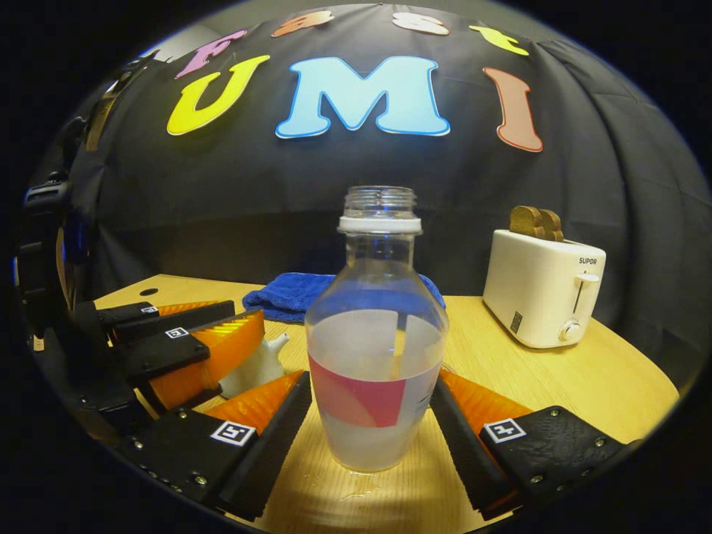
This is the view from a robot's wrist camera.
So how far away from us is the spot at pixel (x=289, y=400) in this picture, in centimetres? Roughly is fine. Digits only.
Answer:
10
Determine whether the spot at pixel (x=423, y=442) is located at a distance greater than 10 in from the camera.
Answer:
nope
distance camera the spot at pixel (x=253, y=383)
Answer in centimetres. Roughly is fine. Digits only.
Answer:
16
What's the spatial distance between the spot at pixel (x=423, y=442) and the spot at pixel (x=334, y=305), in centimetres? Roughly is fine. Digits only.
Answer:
14
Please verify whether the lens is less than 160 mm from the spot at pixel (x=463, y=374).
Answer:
nope
